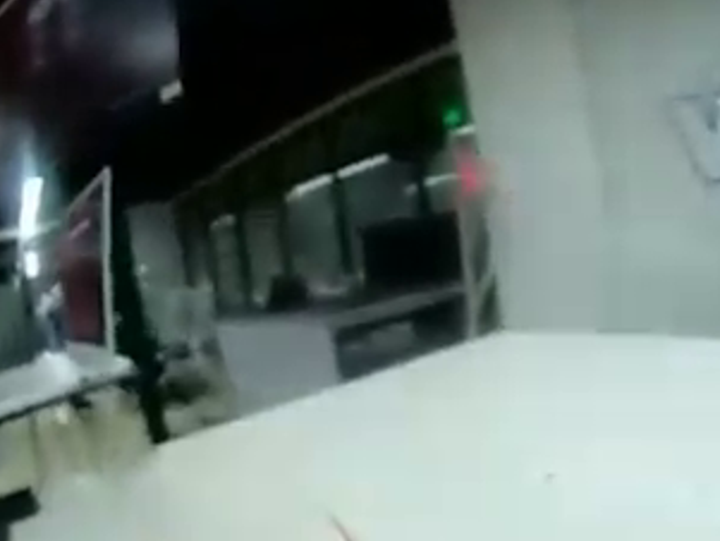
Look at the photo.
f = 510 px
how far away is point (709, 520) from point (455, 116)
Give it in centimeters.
379
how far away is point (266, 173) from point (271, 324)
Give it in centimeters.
258
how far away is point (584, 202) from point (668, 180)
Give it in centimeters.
60
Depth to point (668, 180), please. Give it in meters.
2.78
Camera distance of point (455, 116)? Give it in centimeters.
377
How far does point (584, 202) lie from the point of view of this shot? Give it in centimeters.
308
